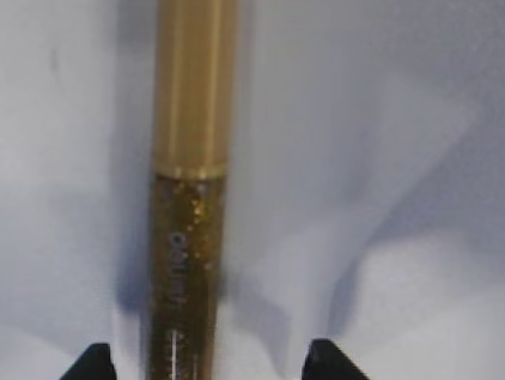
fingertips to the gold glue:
left 4 mm; up 21 mm; back 2 mm
